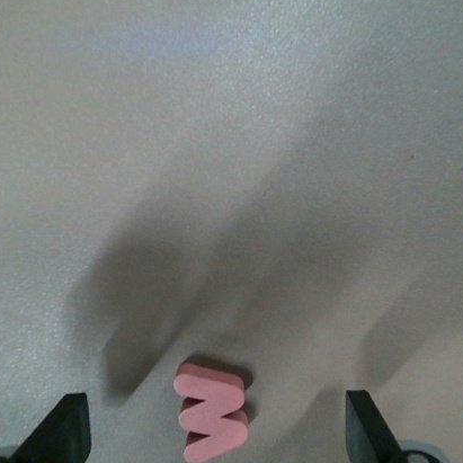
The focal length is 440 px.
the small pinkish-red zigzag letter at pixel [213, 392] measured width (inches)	1
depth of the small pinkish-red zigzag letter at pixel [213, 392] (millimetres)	156
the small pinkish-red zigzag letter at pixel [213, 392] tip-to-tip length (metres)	0.03
